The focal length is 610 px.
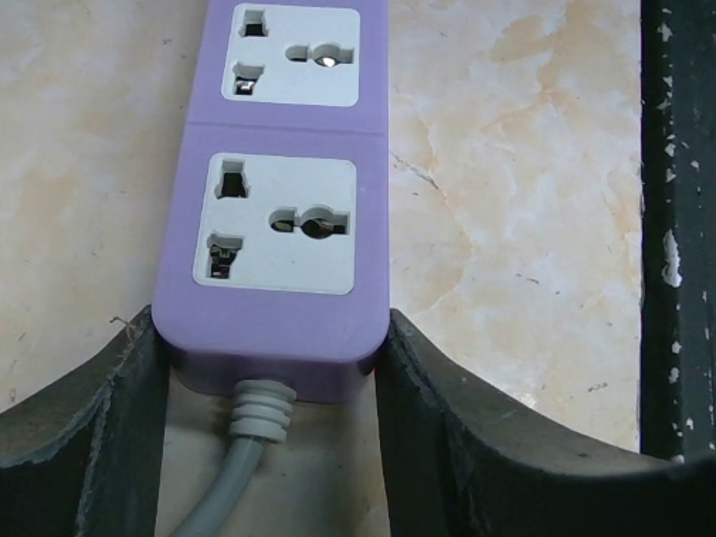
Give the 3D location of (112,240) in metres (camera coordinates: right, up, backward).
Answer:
(-0.066, 0.007, -0.156)

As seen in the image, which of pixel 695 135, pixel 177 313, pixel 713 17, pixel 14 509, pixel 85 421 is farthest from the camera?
pixel 713 17

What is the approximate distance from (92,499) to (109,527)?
0.42 inches

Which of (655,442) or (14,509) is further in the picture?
(655,442)

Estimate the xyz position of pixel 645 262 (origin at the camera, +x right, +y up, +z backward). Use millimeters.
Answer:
(82, 2, -189)

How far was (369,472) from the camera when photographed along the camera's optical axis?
0.146 meters

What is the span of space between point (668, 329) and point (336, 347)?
106mm

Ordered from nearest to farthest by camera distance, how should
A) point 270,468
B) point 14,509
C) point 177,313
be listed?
point 14,509
point 177,313
point 270,468

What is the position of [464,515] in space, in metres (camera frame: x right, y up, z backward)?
(0.012, -0.029, -0.074)

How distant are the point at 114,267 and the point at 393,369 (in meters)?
0.082

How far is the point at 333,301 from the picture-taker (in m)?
0.125

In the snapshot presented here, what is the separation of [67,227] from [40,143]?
0.029 metres

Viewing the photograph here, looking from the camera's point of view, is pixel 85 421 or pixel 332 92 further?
pixel 332 92

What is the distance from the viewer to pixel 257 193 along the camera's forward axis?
0.133 m

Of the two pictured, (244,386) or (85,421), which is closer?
(85,421)

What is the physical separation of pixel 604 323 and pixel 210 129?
11.8 centimetres

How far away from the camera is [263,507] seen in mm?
138

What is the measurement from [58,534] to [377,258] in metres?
0.083

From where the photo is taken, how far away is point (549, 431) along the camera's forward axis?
3.26 inches

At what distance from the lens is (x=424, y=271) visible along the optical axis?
0.172 m

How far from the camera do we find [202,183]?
13.3cm

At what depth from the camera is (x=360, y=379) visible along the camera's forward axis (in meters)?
0.131

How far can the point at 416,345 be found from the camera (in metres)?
0.120
